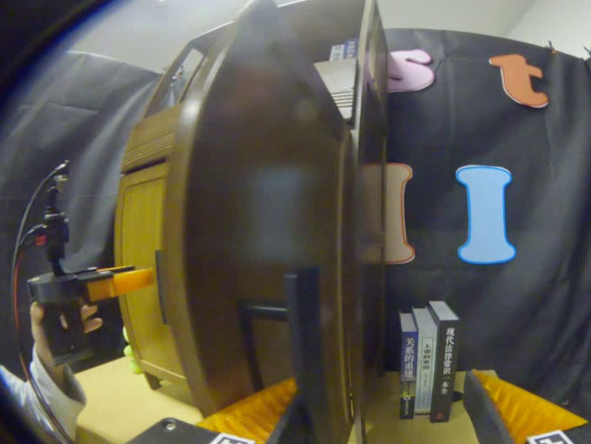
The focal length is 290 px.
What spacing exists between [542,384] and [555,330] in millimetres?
231

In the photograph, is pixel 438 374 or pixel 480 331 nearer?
pixel 438 374

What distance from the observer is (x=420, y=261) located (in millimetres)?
661

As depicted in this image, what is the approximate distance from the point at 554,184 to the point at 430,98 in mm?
479

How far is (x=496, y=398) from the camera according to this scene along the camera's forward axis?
0.08 m

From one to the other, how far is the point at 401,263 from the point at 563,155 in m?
0.66

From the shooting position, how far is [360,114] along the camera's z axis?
1.218 ft

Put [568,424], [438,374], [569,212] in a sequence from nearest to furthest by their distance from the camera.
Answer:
1. [568,424]
2. [438,374]
3. [569,212]

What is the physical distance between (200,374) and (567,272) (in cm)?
90.8

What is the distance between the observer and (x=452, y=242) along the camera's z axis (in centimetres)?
63.7

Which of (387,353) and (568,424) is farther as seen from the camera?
(387,353)

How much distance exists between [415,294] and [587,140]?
0.83 meters

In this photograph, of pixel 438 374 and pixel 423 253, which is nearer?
pixel 438 374

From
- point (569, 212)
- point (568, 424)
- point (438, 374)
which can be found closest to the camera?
point (568, 424)

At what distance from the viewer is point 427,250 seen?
2.158ft

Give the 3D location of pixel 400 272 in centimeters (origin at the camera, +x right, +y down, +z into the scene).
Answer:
(27.2, 14.9, 67.6)

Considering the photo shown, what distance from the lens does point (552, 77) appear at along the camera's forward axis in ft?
1.81

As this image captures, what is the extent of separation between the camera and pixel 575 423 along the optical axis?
0.03m

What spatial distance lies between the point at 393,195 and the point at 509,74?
669 millimetres

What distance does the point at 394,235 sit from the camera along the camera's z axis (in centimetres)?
68.6

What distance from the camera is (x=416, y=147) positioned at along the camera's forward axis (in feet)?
2.27

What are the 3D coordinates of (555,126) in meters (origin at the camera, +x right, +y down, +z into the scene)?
(0.762, -0.408, 0.547)

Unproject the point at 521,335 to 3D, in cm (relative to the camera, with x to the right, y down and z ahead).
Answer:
(62.3, 36.2, 53.0)
